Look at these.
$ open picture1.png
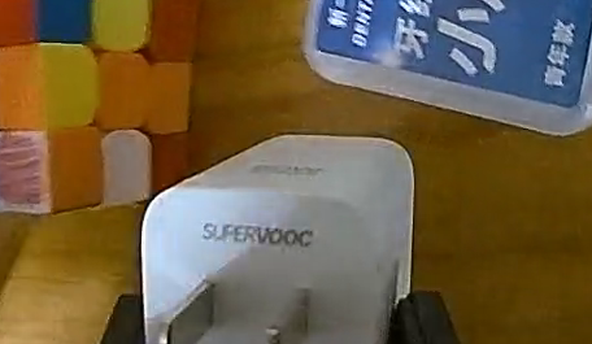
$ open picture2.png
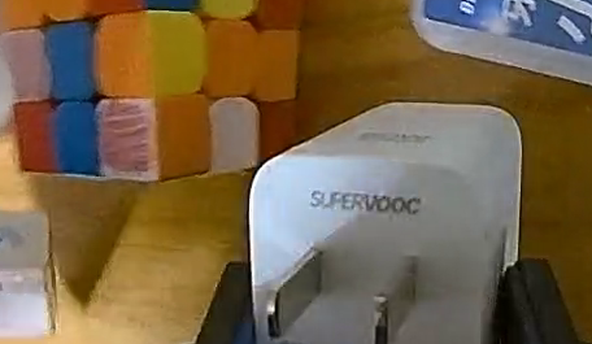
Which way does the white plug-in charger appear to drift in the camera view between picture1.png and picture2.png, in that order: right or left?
right
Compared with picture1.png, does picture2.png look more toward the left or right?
left
